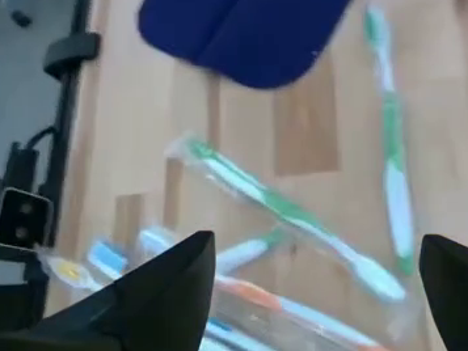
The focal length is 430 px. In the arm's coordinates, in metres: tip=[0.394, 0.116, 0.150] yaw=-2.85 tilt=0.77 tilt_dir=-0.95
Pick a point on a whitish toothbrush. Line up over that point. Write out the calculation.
Whitish toothbrush: at (374, 275)
Going straight down, the gripper lands at: (378, 298)
Offset right in the image: about 0.000 m
Offset up in the image: about 0.013 m
Image right, in the arm's axes = (cos(yaw), sin(yaw)) = (cos(-2.85), sin(-2.85)) = (-0.958, -0.287)
Image up, in the arm's axes = (-sin(yaw), cos(yaw)) = (0.287, -0.958)
Move = offset right * image right + offset up * image up = 0.000 * (-0.958, -0.287) + 0.013 * (0.287, -0.958) = (0.004, -0.012) m
New position = tip + move = (0.394, 0.116) + (0.004, -0.012) = (0.398, 0.104) m
Length of the move = sqrt(0.004^2 + (-0.012)^2) = 0.013 m
Already lined up (within 0.02 m)? 0.013 < 0.02, so yes
